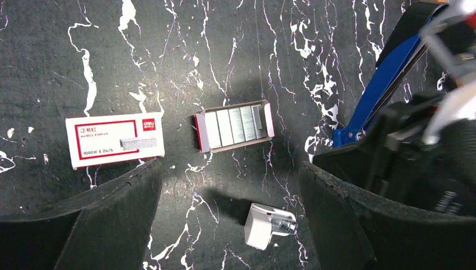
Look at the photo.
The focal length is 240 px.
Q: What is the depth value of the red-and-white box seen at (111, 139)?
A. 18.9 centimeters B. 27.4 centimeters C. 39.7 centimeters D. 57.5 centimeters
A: A. 18.9 centimeters
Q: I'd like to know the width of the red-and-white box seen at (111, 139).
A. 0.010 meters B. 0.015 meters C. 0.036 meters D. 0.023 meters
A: C. 0.036 meters
